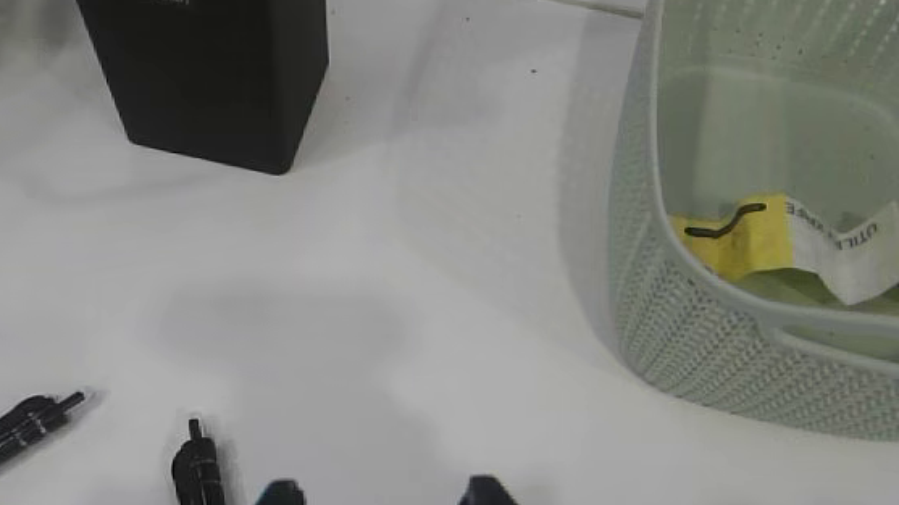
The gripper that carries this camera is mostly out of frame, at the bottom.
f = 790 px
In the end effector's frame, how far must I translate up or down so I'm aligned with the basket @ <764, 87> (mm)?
The gripper's vertical error to the basket @ <764, 87>, expressed in its own frame, is 25 mm up.

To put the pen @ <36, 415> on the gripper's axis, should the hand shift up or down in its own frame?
In gripper coordinates, pointing straight at the pen @ <36, 415> requires the gripper to move down.

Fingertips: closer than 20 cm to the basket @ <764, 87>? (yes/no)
no

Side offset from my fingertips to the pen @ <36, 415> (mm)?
The horizontal offset in the image from the tool tip to the pen @ <36, 415> is 118 mm left.

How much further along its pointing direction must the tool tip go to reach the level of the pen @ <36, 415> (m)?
Along the gripper's pointing direction, the pen @ <36, 415> lies ahead of the fingertips by 0.149 m.

